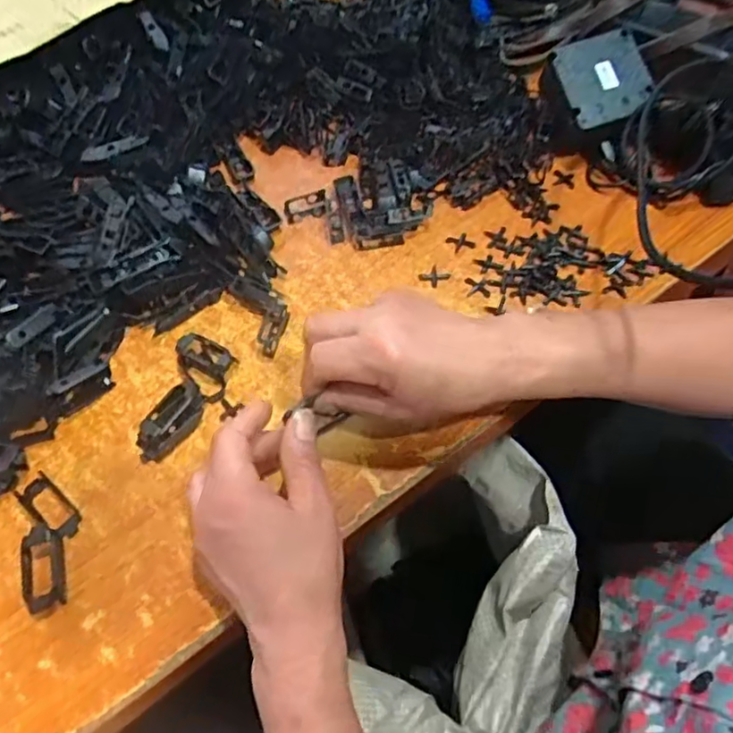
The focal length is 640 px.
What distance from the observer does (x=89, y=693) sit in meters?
0.356

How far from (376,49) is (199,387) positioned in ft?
1.207

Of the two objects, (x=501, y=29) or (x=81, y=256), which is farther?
(x=501, y=29)

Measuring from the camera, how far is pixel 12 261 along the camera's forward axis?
52.0 cm

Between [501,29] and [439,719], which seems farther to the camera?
[501,29]

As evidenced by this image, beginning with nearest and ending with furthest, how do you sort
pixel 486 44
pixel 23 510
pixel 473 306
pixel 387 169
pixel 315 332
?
pixel 315 332, pixel 23 510, pixel 473 306, pixel 387 169, pixel 486 44

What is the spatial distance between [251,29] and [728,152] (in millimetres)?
468

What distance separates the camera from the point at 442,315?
0.376 m

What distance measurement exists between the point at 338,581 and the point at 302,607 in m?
0.023

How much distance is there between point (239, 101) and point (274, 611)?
48.4cm

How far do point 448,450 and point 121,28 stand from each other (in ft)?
1.704

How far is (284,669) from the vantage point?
310mm

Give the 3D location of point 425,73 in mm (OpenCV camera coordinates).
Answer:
(55, -270, 589)

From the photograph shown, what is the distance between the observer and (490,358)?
0.373 m

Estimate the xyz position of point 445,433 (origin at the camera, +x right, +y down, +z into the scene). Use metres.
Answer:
(0.053, 0.044, 0.425)

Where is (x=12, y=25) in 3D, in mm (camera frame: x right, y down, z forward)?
(-322, -311, 582)

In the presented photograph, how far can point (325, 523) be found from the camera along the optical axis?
1.124 ft

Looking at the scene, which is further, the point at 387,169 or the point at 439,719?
the point at 387,169

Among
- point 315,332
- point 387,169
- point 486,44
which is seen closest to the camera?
point 315,332

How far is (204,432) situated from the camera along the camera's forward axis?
0.443 metres

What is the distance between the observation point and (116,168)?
0.597m

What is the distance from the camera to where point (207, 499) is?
0.341 metres
